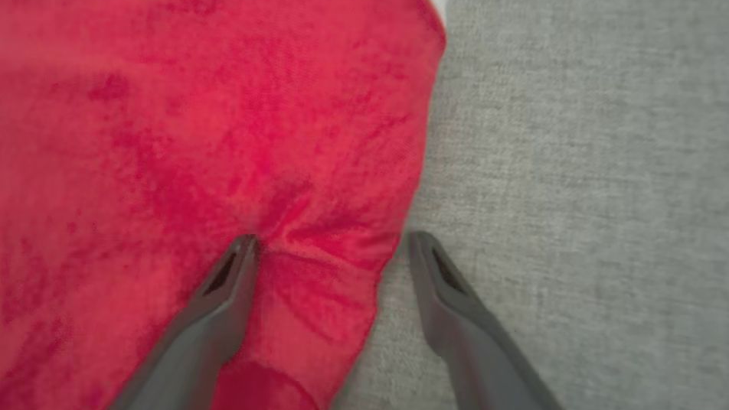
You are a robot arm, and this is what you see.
the spot at pixel (459, 69) camera distance - 11.4 cm
depth reading for the spot at pixel (518, 366) - 6.9 cm
d(the spot at pixel (688, 8), the spot at pixel (406, 268)) - 10.9 cm
